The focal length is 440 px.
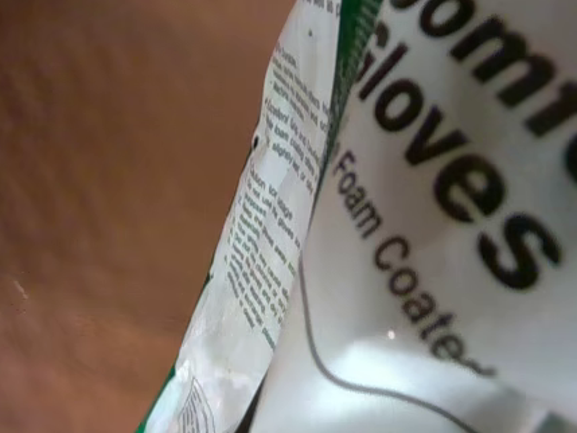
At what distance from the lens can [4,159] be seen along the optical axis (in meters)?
0.366

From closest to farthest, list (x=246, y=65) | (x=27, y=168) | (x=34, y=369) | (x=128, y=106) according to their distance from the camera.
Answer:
1. (x=34, y=369)
2. (x=27, y=168)
3. (x=128, y=106)
4. (x=246, y=65)

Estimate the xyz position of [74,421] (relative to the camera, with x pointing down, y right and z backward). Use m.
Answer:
(0.151, -0.157, -0.329)

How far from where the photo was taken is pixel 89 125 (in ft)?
1.270

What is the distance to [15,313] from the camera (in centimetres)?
33.9

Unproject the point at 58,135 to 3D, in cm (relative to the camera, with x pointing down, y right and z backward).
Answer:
(-6.9, -19.5, -37.9)

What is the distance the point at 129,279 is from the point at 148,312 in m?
0.031

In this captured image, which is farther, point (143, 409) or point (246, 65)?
point (246, 65)

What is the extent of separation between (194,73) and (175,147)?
0.078 metres

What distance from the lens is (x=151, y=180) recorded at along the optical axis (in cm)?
38.6

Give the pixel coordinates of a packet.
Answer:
(526, 213)

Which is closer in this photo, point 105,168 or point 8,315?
point 8,315

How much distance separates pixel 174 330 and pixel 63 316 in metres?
0.083

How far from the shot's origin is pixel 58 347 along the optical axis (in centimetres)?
33.9

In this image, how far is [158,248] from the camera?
1.222 feet

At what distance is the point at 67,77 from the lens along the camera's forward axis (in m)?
0.394

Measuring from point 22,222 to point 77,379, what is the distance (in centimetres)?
13.1

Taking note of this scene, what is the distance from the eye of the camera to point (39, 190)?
0.365 m
